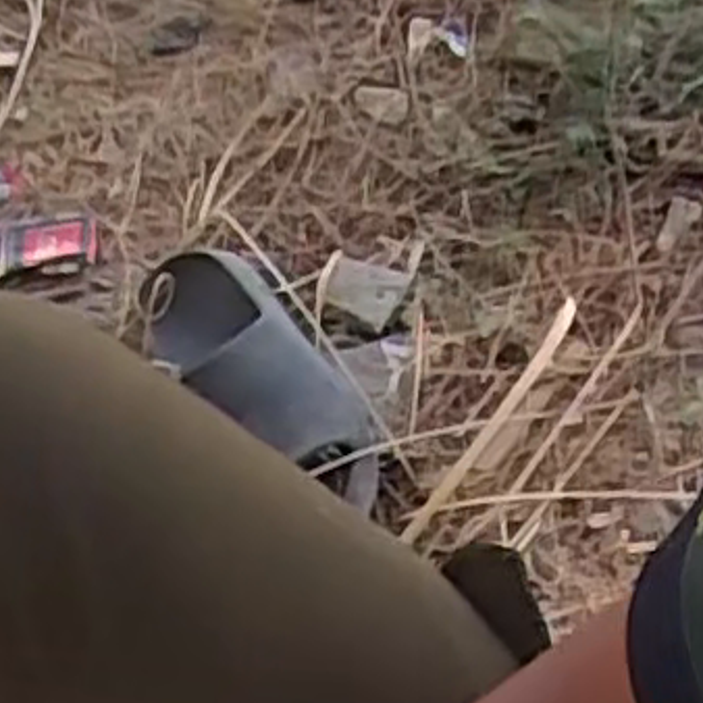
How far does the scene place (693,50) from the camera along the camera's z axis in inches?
40.75

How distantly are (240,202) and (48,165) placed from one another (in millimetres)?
159

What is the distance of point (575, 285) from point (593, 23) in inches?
9.18

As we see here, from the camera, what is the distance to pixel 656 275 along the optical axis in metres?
0.961

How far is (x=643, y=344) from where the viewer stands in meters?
0.933

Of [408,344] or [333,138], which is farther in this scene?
[333,138]

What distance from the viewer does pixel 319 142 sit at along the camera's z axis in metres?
1.075

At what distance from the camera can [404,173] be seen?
1.046 metres

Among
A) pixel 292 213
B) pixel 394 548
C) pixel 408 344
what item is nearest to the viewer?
pixel 394 548

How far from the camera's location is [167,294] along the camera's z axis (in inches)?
38.08

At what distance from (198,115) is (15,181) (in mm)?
152

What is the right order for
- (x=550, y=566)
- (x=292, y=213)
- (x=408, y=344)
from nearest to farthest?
(x=550, y=566) < (x=408, y=344) < (x=292, y=213)

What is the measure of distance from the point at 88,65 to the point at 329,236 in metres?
0.282

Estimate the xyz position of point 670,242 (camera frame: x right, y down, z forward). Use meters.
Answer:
(0.230, -0.079, 0.988)

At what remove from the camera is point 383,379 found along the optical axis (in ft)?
3.052

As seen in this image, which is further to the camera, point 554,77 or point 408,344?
point 554,77

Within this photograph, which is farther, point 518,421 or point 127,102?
point 127,102

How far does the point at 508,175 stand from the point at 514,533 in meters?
0.286

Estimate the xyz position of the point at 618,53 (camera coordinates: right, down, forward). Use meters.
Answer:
(0.200, -0.223, 1.033)

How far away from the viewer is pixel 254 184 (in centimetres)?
105.4

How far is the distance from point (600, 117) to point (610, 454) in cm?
27.2

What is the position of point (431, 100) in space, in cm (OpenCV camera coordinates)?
(6.3, -19.5, 107.9)

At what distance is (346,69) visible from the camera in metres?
1.105
